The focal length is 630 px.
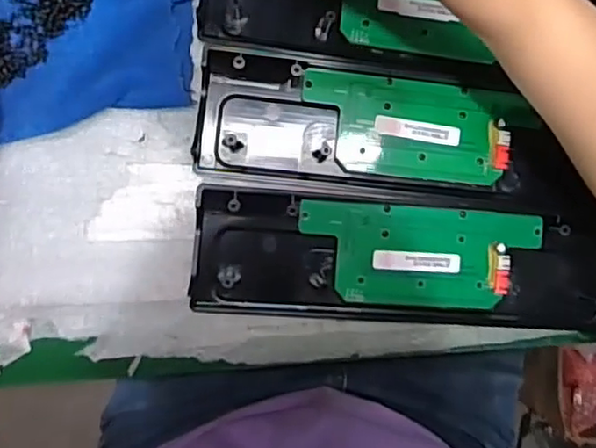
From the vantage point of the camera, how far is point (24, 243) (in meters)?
0.343

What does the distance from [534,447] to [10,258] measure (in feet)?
3.430

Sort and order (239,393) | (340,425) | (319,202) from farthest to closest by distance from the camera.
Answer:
1. (239,393)
2. (340,425)
3. (319,202)

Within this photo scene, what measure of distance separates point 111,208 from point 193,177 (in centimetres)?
4.6

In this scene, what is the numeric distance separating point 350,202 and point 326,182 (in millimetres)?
19

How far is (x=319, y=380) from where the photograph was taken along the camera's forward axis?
0.528 m

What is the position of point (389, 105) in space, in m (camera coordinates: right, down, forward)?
(0.051, -0.066, 0.345)

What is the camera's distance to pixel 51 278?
344mm

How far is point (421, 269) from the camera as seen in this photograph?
34.7cm

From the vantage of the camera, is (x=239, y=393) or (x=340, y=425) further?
(x=239, y=393)

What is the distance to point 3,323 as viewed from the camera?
0.347 metres

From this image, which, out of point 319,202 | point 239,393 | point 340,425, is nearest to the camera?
point 319,202

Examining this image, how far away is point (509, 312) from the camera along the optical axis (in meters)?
0.359

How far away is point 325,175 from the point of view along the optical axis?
35.2 cm

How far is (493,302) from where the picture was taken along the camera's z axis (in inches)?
13.77

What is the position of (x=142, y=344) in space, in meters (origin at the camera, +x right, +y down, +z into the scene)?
(-0.083, 0.065, 0.354)

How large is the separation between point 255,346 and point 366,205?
0.326 ft

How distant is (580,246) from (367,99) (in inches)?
6.05

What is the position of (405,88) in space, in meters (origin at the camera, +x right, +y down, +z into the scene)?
(0.060, -0.076, 0.347)

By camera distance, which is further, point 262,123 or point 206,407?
point 206,407

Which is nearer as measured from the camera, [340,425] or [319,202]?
[319,202]

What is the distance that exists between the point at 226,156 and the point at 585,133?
185 mm

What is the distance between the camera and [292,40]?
351 mm
